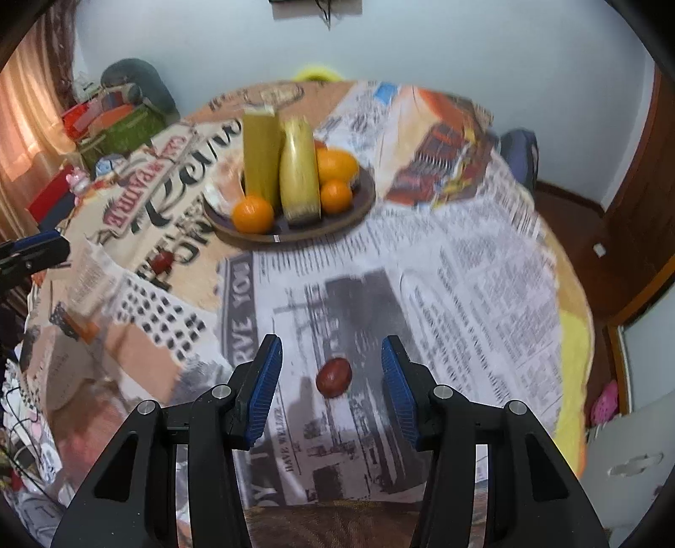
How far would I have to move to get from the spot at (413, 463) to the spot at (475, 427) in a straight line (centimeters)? ~9.8 centimetres
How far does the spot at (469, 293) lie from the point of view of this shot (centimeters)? ~19.7 centimetres
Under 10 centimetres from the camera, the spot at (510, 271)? no
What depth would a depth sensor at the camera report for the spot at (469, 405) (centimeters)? ~6.6 centimetres
